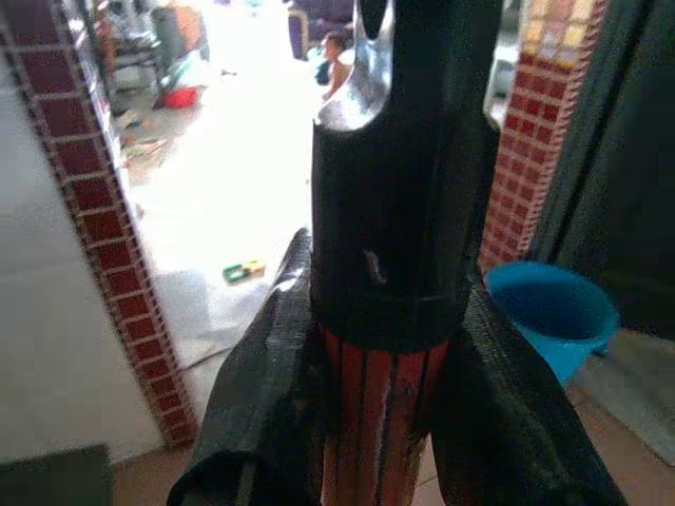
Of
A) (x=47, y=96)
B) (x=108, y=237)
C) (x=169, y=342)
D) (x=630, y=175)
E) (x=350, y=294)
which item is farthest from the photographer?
(x=630, y=175)

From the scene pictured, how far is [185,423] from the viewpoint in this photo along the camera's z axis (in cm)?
85.9

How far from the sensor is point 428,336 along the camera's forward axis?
6.0cm

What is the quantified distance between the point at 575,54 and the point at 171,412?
3.476 ft

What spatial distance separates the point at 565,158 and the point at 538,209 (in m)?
0.13

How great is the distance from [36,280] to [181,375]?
0.31 metres

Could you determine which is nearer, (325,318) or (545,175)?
(325,318)

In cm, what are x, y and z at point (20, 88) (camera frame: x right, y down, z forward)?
(-35.7, -18.2, 47.8)

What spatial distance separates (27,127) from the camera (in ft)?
1.64

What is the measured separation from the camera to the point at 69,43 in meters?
0.47

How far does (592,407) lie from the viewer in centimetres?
97.8

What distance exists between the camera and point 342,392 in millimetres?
68

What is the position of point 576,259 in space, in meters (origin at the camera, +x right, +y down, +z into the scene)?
(0.611, 0.022, 1.110)

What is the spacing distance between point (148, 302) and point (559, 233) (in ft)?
3.19

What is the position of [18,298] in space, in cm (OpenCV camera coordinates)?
(-45.7, 6.8, 60.6)

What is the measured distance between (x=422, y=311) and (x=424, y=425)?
25mm

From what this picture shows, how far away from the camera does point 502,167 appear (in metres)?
1.09

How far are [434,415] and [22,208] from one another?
0.64 metres

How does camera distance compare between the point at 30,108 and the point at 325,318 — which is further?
the point at 30,108

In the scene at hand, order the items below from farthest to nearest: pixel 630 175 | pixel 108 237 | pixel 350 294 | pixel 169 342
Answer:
pixel 630 175 > pixel 169 342 > pixel 108 237 > pixel 350 294

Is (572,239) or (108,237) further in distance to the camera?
(572,239)

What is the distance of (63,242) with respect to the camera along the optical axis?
0.59 m

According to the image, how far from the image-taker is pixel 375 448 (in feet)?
0.24
